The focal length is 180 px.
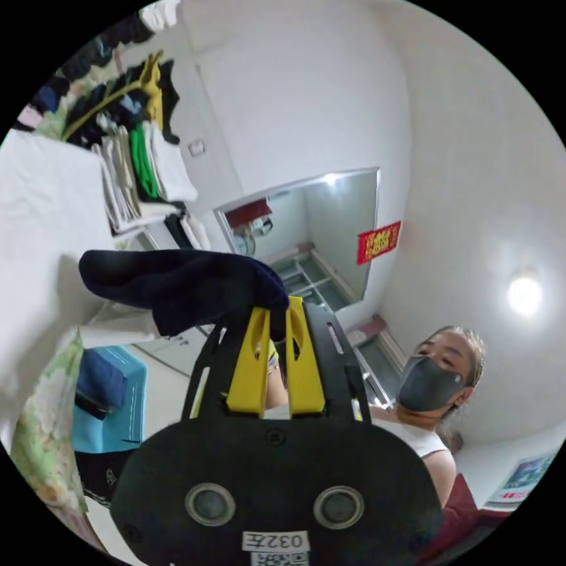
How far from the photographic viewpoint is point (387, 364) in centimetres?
237.4

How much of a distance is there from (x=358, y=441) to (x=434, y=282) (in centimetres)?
221.8

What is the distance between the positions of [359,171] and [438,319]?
1.78m

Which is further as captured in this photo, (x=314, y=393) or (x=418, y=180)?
(x=418, y=180)

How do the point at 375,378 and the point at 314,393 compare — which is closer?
the point at 314,393

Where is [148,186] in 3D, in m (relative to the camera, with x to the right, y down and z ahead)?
(-0.314, -0.234, 0.321)

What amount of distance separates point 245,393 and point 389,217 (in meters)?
2.14

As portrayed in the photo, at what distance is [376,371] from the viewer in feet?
7.72

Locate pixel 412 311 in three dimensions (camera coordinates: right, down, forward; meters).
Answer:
(1.726, 0.351, 2.016)

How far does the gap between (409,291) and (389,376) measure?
133.7 cm

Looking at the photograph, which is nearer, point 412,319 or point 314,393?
point 314,393

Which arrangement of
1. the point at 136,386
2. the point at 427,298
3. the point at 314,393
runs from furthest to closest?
the point at 427,298
the point at 136,386
the point at 314,393

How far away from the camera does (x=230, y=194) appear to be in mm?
1229

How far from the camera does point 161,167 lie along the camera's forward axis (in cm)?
33.6

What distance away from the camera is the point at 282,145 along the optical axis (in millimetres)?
1084

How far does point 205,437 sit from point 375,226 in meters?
2.04

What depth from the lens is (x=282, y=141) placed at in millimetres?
1066

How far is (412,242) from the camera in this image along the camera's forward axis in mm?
1715

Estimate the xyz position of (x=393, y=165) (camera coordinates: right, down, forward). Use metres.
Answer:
(1.024, -1.128, 1.309)

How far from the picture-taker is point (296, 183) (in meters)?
1.30

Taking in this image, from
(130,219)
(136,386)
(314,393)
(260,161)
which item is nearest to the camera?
(314,393)

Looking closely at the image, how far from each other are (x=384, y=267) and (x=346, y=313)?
89.3cm

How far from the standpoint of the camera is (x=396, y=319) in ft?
7.81
